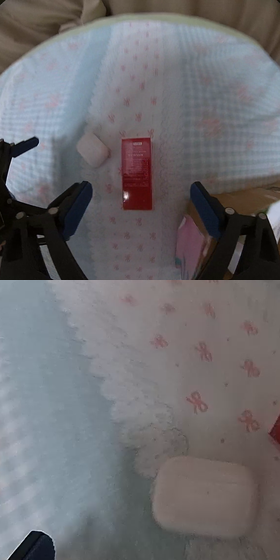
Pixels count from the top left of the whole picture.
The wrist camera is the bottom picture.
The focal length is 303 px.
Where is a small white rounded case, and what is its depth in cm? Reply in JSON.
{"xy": [205, 499], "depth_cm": 17.3}
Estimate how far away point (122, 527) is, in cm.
16.9
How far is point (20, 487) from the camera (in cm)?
17.8
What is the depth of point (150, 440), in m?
0.190
